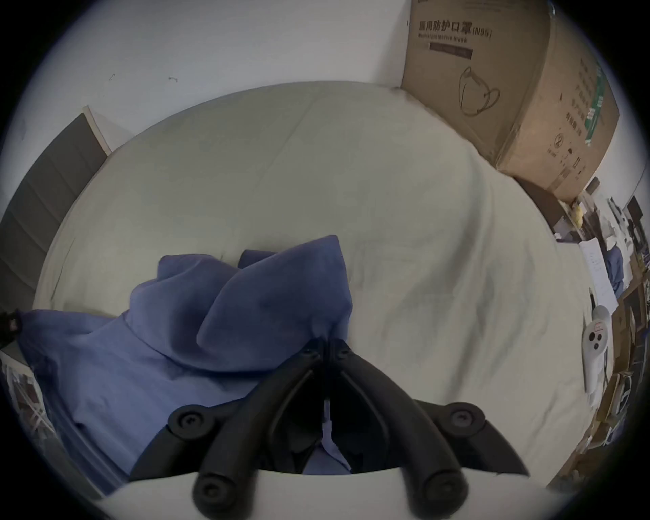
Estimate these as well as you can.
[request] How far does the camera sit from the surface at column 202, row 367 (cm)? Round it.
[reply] 10
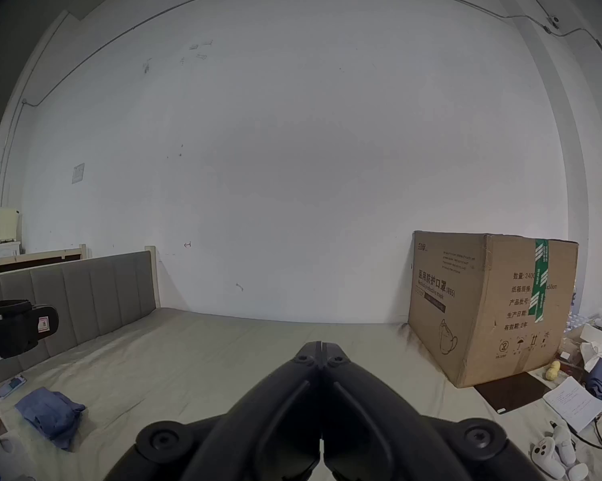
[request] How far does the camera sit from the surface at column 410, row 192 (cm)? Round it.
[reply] 109
